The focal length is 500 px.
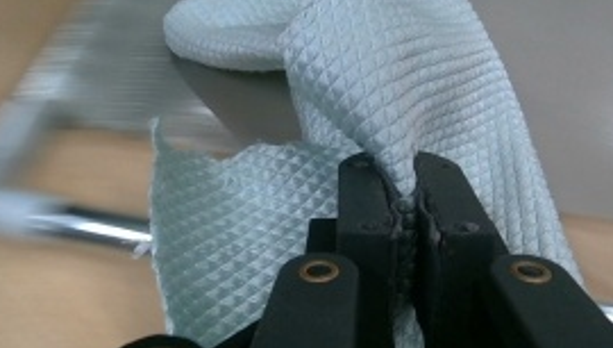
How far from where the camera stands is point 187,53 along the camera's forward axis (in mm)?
141

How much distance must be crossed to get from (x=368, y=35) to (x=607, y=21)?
114 mm

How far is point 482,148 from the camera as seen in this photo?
0.105 meters

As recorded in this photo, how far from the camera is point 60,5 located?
6.64 inches

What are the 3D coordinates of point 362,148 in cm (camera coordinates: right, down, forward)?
(1.1, -0.5, 9.7)

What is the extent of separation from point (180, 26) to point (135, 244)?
63 millimetres

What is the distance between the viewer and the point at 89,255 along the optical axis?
4.76 inches

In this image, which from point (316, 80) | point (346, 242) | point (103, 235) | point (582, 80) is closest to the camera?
point (346, 242)

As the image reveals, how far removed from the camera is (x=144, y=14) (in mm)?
165

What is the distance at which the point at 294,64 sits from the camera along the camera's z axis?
99 mm

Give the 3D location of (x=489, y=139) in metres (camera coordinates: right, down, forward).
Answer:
(0.041, -0.008, 0.107)

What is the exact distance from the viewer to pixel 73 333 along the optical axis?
4.37 inches

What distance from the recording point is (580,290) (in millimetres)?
63

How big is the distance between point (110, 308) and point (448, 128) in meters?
0.084

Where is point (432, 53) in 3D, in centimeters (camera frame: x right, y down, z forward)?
(2.7, -2.6, 10.3)

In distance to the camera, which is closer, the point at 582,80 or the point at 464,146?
the point at 464,146

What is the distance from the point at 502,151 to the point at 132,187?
91mm

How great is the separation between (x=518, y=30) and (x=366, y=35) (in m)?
0.088

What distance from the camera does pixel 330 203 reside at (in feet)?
0.321

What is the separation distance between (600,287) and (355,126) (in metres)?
0.073

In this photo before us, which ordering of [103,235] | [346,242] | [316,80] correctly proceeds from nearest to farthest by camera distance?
[346,242], [316,80], [103,235]

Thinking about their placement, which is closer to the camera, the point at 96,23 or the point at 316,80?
the point at 316,80

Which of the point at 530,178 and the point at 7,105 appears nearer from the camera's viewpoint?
the point at 530,178
